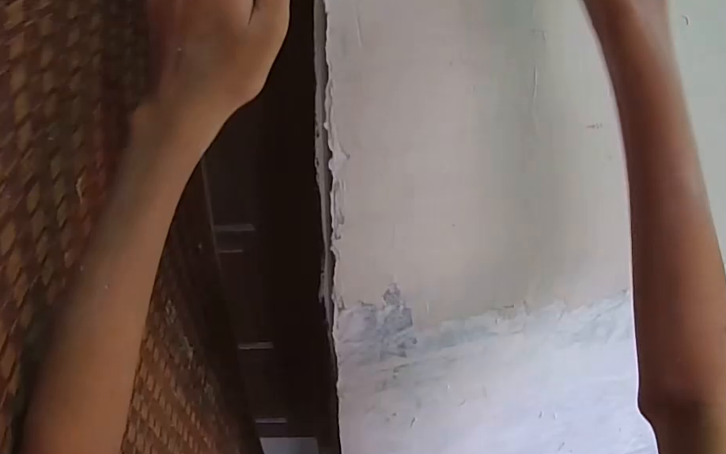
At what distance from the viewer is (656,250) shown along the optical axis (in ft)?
0.738

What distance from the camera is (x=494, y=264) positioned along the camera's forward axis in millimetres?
425

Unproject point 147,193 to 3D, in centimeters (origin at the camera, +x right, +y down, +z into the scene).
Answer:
(-11.0, -1.6, 23.2)

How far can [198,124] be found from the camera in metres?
0.241

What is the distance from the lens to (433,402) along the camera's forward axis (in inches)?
21.76

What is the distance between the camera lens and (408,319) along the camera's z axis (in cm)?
46.2

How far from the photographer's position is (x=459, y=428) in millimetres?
601

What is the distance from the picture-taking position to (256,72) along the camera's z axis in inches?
9.89

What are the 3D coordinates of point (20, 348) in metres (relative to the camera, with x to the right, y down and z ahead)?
(-0.195, 0.072, 0.222)

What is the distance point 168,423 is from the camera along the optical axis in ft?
1.516

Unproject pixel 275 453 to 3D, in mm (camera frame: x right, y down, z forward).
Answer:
(-294, 775, 1507)

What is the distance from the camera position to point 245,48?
239mm
